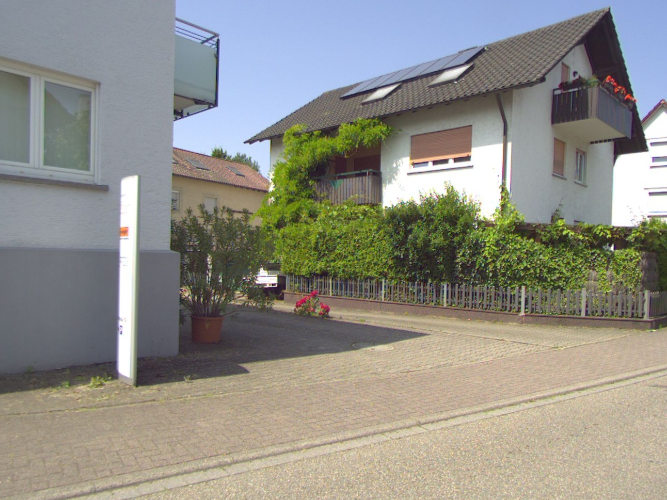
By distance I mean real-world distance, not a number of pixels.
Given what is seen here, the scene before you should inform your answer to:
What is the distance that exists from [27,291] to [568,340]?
9.32 m

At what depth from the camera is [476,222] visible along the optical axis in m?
14.8

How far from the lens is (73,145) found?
22.2 ft

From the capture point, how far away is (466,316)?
45.7ft

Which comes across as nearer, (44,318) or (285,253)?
(44,318)

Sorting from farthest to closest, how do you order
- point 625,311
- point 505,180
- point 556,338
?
point 505,180, point 625,311, point 556,338

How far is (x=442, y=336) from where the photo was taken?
32.8 feet

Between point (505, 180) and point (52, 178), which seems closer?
point (52, 178)

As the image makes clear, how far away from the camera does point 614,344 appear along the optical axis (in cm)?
993

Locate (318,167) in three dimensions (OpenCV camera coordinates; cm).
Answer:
(-68, -352, 2273)

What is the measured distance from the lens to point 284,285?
62.4 ft

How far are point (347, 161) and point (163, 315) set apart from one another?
17357mm

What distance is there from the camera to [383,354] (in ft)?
26.4

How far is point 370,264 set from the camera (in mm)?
16552

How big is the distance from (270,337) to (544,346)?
4.94m

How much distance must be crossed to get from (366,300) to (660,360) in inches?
351

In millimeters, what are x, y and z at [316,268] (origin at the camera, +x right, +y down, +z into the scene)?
(-609, 624, 17854)

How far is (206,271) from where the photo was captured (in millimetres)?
8588

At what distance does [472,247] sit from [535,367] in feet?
22.5

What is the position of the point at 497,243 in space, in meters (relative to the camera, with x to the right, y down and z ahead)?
(4.34, -0.16, 13.84)

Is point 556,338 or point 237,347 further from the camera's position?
point 556,338

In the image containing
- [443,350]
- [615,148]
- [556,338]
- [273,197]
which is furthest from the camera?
[615,148]

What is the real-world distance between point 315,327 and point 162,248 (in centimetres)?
445
